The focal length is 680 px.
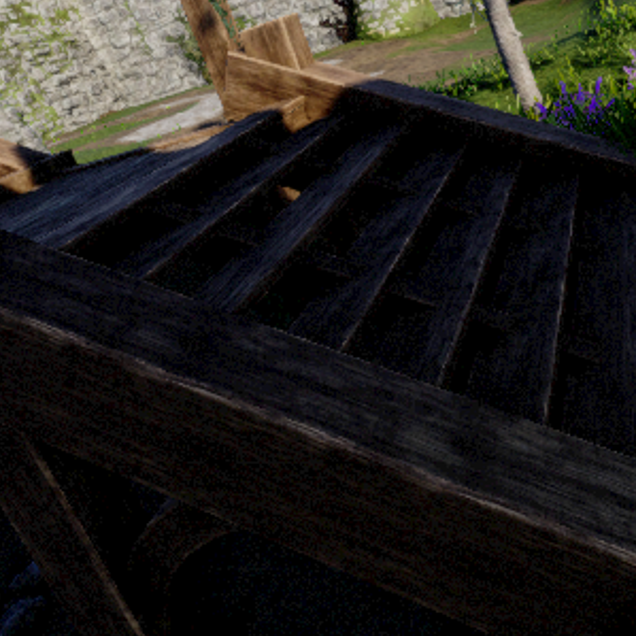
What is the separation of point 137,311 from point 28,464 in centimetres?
82

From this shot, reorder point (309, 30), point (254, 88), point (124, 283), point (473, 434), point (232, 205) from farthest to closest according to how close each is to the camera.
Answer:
point (309, 30)
point (254, 88)
point (232, 205)
point (124, 283)
point (473, 434)

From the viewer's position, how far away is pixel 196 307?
2402mm

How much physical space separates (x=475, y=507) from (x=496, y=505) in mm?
59

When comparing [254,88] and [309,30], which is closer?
[254,88]

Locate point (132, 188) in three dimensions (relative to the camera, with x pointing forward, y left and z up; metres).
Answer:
(3.55, 0.95, 0.68)

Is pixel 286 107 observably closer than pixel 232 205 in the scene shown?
No

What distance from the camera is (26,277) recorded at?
7.93 ft

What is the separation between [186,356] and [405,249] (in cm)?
138

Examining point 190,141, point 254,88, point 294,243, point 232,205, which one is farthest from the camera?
point 190,141

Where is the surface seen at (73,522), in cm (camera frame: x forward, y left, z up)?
(283, 90, -73)

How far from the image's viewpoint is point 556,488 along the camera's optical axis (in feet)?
6.46

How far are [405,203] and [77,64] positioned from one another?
32.3m

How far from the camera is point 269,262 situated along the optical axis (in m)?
2.94

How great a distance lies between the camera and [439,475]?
1.96 m

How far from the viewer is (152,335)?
227 centimetres

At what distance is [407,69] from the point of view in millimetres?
19960

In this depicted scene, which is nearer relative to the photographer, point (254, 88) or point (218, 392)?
point (218, 392)

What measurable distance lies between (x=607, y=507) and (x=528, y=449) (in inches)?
10.0

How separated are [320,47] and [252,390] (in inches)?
1148

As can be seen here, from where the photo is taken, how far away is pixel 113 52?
32.8 metres

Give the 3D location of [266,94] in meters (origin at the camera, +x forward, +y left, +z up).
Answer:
(4.81, 0.37, 1.63)

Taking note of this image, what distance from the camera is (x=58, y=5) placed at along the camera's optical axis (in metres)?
31.6
